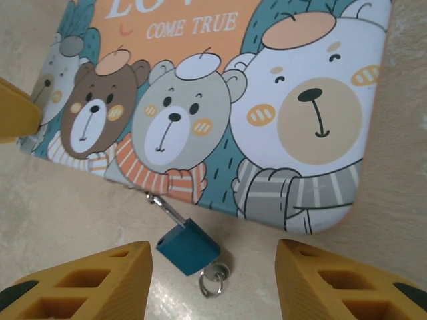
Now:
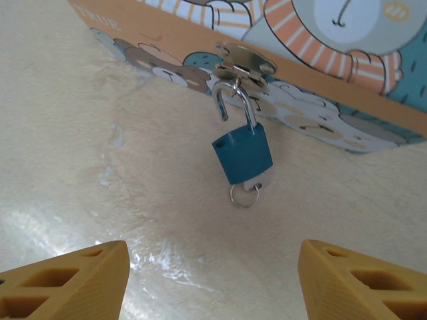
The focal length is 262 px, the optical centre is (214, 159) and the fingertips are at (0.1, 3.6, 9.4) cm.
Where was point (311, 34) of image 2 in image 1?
[142, 163]
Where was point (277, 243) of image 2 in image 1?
out of view
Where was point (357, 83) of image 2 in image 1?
[174, 197]
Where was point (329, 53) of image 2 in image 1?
[153, 176]
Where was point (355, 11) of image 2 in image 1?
[172, 135]
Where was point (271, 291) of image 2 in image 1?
out of view
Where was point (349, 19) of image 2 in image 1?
[167, 144]
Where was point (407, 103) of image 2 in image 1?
[214, 208]
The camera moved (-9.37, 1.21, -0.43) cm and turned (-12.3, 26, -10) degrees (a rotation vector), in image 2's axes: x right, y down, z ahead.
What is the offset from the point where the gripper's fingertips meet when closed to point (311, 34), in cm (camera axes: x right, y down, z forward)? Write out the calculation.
Match in image 1: (142, 163)
Lens distortion: small
Corrected for the turn = (142, 163) rotated by (12.3, -26, 10) degrees = (-15, 68)
Parallax in x = -15 - 311 = -326 px
Pixels from centre = -15 - 214 = -229 px
Depth = (focal length * move right - pixels from centre * move ahead) / parallax = (262 * (-9.37) - (-229) * (-0.43)) / (-326) = (-2454.94 - 98.47) / (-326) = -2553.41 / (-326) = 7.8 cm
Right of the camera = (x - centre x) * depth / focal length = (311 - 214) * 7.8 / 262 = 2.9 cm
Down from the camera = (y - centre y) * depth / focal length = (34 - 159) * 7.8 / 262 = -3.7 cm
From the fingertips = (right, down, depth) - fingertips = (2.9, -3.7, 7.8) - (0.1, 3.6, 9.4) = (2.8, -7.3, -1.6) cm
Would the fingertips close on that exact spot? no
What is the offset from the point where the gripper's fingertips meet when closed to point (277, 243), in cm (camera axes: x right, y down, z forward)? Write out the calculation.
Match in image 1: out of view, so can't triangulate
Depth ≈ 14.2 cm
Right of the camera = (x - centre x) * depth / focal length = (277 - 214) * 14.2 / 262 = 3.4 cm
Down from the camera = (y - centre y) * depth / focal length = (243 - 159) * 14.2 / 262 = 4.6 cm
From the fingertips = (right, down, depth) - fingertips = (3.4, 4.6, 14.2) - (0.1, 3.6, 9.4) = (3.3, 1.0, 4.8) cm
Would the fingertips close on that exact spot? no
